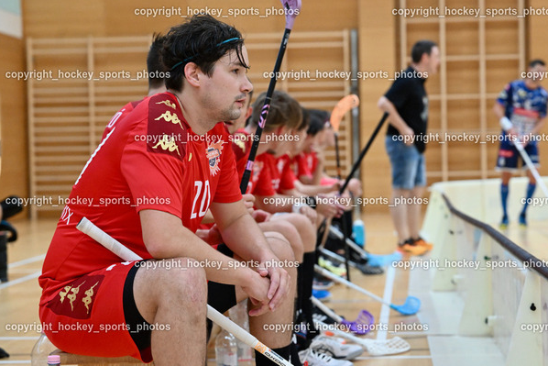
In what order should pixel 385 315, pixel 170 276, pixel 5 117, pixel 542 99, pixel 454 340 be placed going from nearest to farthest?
pixel 170 276 → pixel 454 340 → pixel 385 315 → pixel 542 99 → pixel 5 117

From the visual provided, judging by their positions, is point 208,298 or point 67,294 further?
point 208,298

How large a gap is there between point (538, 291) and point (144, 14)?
54.3 feet

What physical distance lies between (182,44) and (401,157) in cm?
832

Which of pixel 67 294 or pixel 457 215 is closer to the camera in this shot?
pixel 67 294

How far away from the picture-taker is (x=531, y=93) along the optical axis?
587 inches

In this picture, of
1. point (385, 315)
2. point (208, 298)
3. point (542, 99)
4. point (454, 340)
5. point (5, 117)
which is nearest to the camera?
point (208, 298)

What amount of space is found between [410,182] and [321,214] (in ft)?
13.5

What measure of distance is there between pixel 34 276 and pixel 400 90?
3.45 metres

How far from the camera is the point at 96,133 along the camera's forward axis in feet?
66.1

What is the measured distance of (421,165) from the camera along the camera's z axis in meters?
12.4

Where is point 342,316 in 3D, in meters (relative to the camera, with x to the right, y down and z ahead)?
(0.36, 0.70, 7.20)

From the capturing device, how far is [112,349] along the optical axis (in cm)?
325

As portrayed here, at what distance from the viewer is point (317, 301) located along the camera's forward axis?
6474 millimetres

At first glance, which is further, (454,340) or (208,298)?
(454,340)

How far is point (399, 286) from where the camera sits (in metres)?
8.93

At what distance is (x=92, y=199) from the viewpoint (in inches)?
133

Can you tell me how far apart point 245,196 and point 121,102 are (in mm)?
15015

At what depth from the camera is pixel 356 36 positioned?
1947 cm

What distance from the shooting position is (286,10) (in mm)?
5416

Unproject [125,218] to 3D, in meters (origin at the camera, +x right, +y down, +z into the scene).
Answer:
(-0.37, 0.09, 3.40)

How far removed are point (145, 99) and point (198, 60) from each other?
0.18m

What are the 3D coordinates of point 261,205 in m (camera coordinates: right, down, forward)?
(-0.06, 0.11, 6.66)
